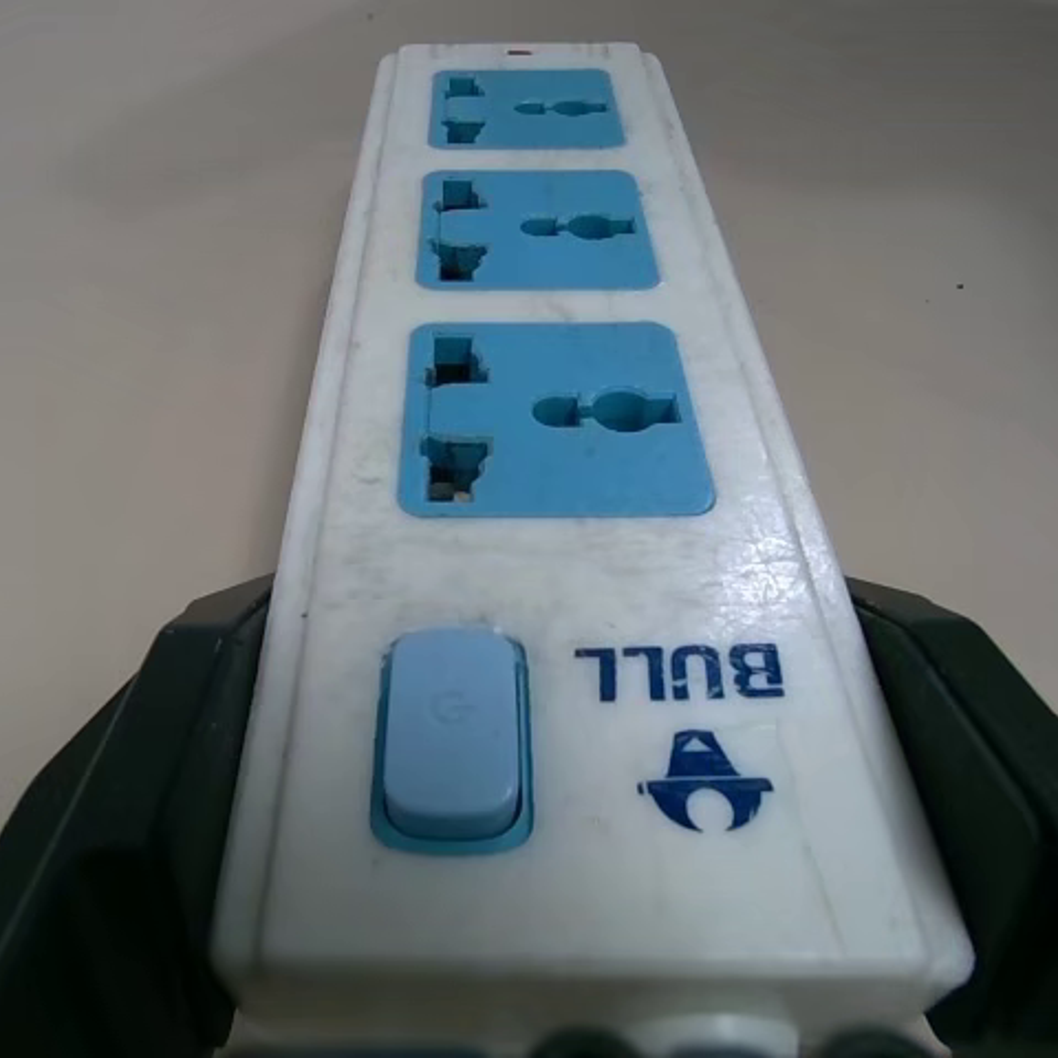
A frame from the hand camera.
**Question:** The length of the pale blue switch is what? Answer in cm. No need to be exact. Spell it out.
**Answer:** Two centimetres

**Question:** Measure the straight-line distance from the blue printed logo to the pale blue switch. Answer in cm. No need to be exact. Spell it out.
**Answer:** Two centimetres

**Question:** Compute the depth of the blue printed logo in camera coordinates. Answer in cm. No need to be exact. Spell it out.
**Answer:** Seven centimetres

